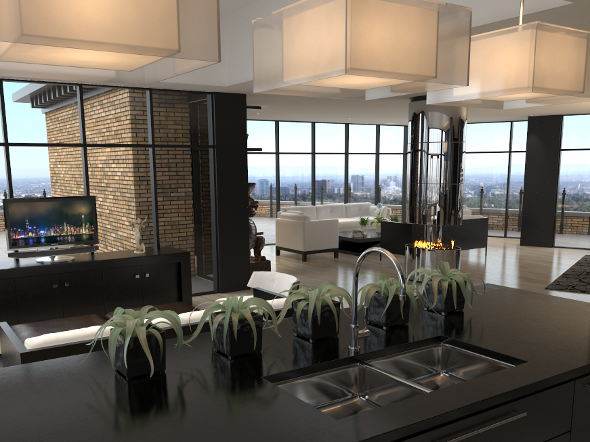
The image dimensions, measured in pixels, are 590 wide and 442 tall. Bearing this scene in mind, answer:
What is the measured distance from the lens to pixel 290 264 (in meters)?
10.8

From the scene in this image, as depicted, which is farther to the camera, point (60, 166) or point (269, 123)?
point (269, 123)

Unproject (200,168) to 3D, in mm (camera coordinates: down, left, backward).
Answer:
(-706, 1282, -8175)

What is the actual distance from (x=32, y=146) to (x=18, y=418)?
593 cm

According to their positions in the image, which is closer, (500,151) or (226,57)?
(226,57)

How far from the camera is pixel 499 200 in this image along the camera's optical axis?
1453 centimetres

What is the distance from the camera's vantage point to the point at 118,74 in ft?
6.50

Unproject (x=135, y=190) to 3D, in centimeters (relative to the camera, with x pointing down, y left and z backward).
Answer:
(-38, 204, -769)

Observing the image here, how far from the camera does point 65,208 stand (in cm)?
675

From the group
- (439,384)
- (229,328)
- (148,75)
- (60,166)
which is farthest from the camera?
(60,166)

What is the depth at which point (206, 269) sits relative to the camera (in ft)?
27.3

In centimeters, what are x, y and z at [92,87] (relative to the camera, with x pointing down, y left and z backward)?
(-159, 242, -732)

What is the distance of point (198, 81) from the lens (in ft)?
24.2

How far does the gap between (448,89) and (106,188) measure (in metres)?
5.68

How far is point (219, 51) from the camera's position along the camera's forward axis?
1.59 m

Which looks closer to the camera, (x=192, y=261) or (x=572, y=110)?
(x=192, y=261)

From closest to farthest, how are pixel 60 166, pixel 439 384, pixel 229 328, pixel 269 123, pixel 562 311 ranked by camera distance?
pixel 229 328, pixel 439 384, pixel 562 311, pixel 60 166, pixel 269 123

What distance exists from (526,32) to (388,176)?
13.2 metres

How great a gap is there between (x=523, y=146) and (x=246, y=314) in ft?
43.7

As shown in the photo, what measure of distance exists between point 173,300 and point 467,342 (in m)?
5.42

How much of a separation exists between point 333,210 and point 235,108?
6136mm

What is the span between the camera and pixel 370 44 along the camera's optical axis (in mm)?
1865

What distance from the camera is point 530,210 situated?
42.3 feet
